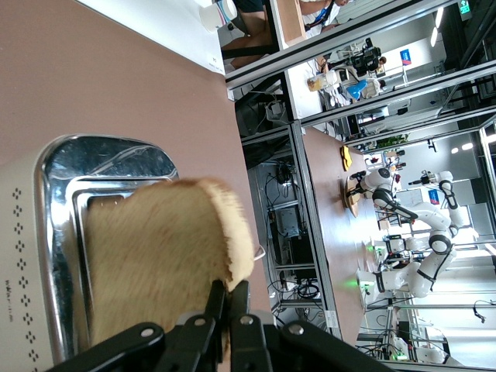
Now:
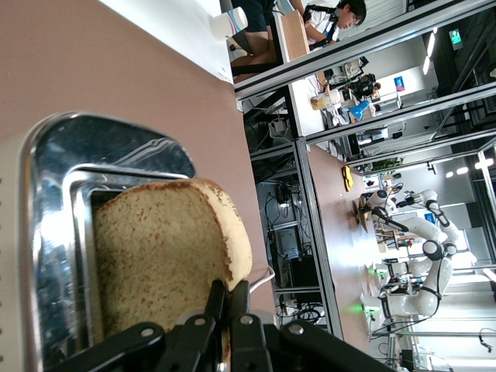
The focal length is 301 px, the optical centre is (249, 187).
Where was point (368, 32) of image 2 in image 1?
[350, 24]
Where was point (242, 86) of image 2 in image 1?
[234, 76]
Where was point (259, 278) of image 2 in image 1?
hidden
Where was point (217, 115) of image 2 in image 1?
[208, 106]
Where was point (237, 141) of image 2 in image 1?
[229, 130]
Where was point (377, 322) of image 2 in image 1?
[372, 296]
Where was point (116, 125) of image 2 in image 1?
[106, 141]
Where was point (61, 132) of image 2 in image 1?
[63, 153]
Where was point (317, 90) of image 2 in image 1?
[315, 70]
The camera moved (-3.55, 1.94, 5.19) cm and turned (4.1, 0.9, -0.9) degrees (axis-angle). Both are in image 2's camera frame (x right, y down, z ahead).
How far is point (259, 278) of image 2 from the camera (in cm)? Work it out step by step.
In image 1: hidden, so can't triangulate
Depth: about 69.8 cm
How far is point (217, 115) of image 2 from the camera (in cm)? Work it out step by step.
In image 1: (208, 106)
Lens distortion: small
Without the rotation = (208, 106) rotated by (-4.1, -0.9, 0.9) degrees = (205, 128)
Disparity in y = 128 - 115 = 13 px
Pixels from centre = 128 - 187 = -59 px
Depth = (focal length * move down - pixels from centre * move ahead) / disparity = (301 * 1.94 - (-59) * 5.19) / 13 = (583.94 - (-306.21)) / 13 = 890.15 / 13 = 68.5 cm
